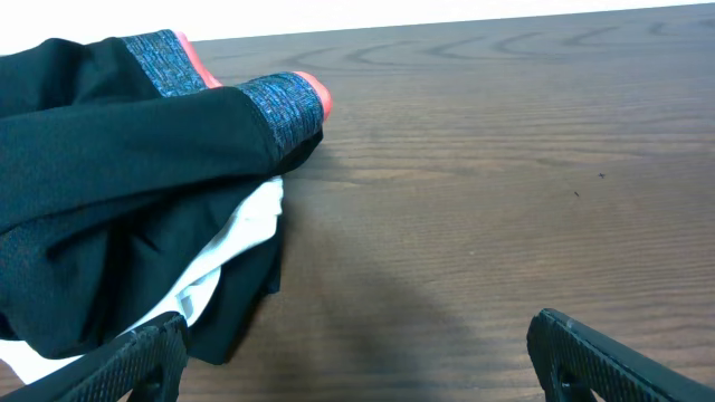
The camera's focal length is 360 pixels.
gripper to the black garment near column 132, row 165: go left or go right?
From what I can see, left.
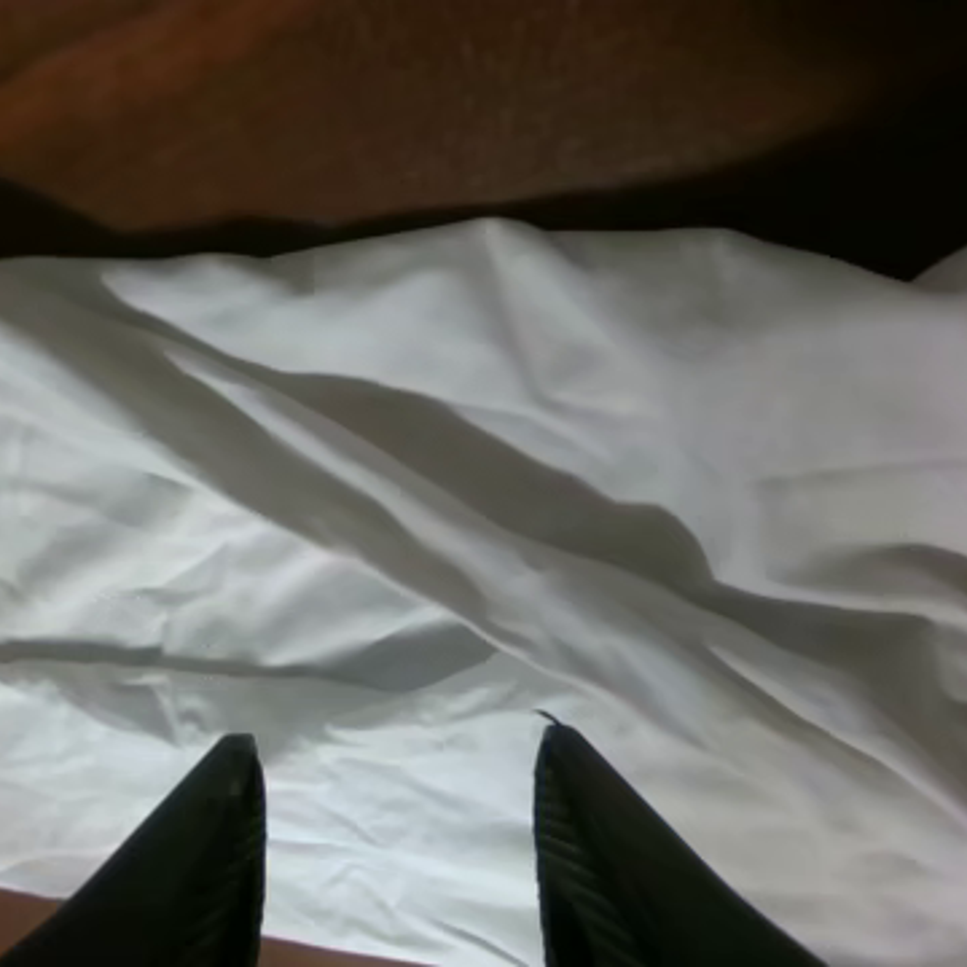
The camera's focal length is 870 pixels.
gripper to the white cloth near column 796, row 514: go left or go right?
From what I can see, right.
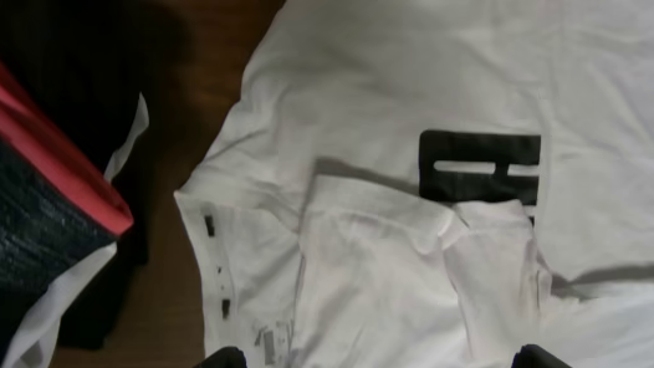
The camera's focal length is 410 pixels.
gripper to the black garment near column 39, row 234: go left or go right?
From what I can see, left.
